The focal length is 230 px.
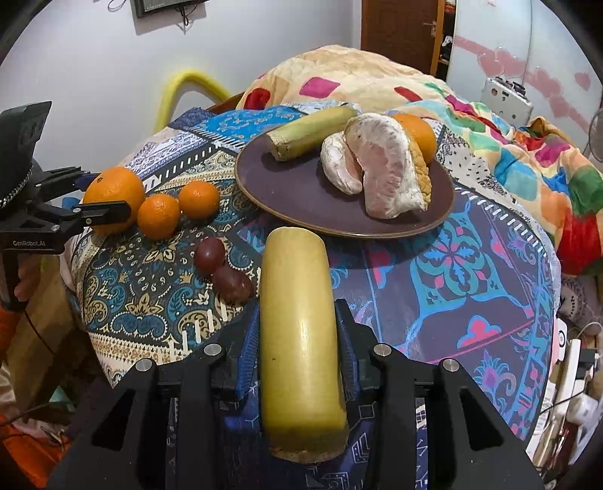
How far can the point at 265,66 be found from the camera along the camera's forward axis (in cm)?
125.4

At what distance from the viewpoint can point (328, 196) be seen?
17.9 centimetres

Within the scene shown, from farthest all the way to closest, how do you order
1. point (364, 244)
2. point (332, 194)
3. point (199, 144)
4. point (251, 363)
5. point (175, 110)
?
point (175, 110) > point (199, 144) > point (332, 194) > point (364, 244) > point (251, 363)

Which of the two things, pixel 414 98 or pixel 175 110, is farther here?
pixel 175 110

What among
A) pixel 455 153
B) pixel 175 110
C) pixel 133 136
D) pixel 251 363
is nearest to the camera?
pixel 251 363

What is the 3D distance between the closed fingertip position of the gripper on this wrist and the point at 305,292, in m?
0.032

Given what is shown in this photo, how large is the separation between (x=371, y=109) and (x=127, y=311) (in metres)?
0.527

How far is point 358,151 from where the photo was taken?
17.9cm

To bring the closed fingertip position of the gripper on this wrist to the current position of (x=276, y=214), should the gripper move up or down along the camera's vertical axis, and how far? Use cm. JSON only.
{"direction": "up", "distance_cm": 5.8}

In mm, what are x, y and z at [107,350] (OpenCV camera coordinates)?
(-123, 66, 106)

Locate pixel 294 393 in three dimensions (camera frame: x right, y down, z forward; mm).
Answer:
(0, 54, 75)

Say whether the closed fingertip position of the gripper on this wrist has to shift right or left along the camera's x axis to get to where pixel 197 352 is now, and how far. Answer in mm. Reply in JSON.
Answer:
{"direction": "left", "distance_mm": 37}

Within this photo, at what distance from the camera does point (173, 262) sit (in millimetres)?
153

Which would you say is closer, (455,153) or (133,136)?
(455,153)

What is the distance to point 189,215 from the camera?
0.544ft

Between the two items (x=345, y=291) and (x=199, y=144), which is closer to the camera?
(x=345, y=291)

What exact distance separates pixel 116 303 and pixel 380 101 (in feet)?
1.853

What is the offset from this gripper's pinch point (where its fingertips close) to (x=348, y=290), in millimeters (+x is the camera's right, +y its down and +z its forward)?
(31, -13, 6)

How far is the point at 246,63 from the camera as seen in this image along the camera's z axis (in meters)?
1.126

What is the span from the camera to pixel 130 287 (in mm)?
139

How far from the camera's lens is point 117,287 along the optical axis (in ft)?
0.452

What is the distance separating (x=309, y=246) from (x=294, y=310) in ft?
0.119

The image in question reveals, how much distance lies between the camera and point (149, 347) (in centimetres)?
11.1

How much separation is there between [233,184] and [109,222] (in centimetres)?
11.7

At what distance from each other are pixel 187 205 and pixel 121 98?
44.98 inches

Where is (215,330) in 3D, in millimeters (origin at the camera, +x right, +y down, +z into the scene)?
(-45, 45, 121)

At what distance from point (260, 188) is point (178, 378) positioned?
14.3 cm
